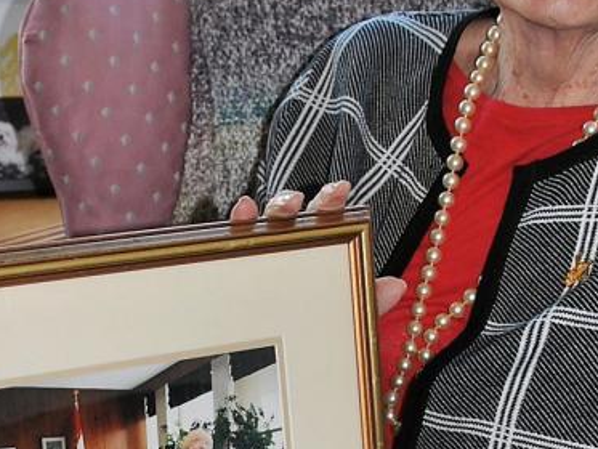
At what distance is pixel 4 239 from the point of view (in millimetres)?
1716

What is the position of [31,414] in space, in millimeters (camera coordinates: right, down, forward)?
(-164, 117, 854)

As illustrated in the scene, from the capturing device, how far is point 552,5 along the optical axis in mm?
1184

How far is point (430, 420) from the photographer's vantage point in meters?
1.17

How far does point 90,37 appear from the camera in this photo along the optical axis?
148 centimetres

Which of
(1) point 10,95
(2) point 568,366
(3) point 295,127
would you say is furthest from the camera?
(1) point 10,95

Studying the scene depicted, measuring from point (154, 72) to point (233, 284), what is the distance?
658 mm

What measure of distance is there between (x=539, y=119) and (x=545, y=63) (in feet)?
0.17

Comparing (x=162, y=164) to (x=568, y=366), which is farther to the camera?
(x=162, y=164)

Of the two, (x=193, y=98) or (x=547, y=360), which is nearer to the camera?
(x=547, y=360)

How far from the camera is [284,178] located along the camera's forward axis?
4.58 feet

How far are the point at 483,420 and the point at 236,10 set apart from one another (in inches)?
23.1

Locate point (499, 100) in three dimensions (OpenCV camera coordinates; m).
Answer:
(0.19, -0.12, 1.30)

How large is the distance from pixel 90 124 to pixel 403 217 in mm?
402

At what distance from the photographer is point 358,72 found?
137 cm

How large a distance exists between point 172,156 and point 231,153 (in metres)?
0.07

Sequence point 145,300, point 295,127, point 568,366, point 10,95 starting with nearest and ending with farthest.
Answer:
point 145,300, point 568,366, point 295,127, point 10,95

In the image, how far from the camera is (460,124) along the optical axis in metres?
1.29

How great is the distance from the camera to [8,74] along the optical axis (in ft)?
6.16

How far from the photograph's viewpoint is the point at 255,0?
1.53 metres

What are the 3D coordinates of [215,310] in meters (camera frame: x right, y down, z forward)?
(-0.05, 0.06, 0.91)

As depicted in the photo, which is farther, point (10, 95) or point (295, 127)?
point (10, 95)

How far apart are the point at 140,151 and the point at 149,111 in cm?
5
